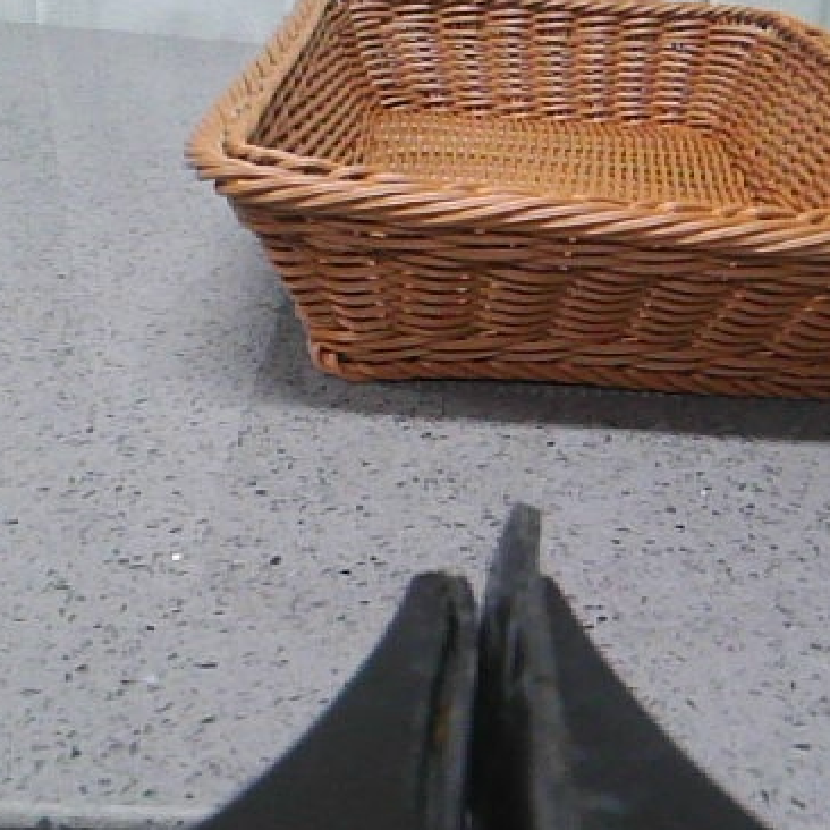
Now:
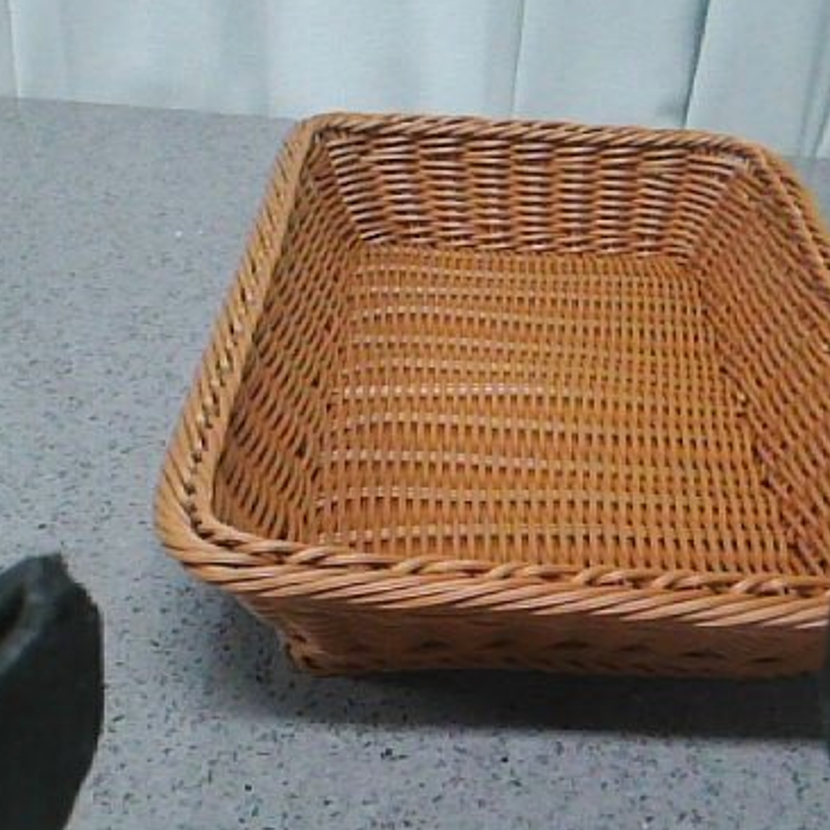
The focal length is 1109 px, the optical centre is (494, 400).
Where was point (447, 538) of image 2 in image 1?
hidden
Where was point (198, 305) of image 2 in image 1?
hidden
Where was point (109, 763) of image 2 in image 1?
[133, 428]
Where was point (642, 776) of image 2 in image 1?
[697, 460]
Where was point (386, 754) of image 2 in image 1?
[426, 435]
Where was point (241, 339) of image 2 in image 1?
[271, 76]
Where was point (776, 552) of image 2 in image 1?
hidden
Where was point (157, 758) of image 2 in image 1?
[184, 427]
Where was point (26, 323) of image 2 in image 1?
[44, 153]
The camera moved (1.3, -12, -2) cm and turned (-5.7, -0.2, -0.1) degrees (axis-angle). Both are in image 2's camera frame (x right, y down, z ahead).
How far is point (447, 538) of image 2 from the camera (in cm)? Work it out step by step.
Same point in image 1: hidden, so can't triangulate
Depth ≈ 38.0 cm
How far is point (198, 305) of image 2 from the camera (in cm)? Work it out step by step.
Same point in image 1: hidden, so can't triangulate
Depth ≈ 51.2 cm
